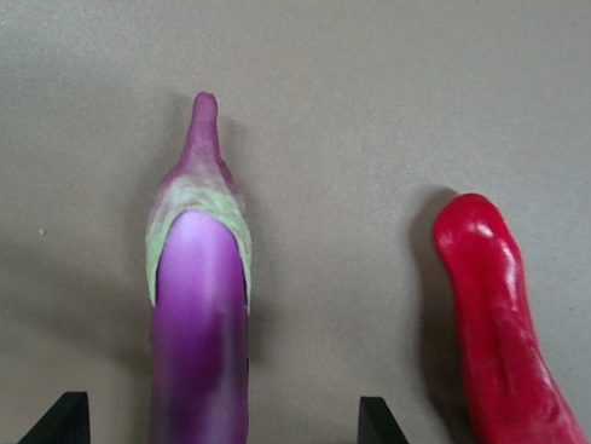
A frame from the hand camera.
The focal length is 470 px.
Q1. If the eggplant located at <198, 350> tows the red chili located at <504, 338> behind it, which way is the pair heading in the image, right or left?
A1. left

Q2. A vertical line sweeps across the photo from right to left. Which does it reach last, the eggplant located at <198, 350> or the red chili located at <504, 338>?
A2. the eggplant

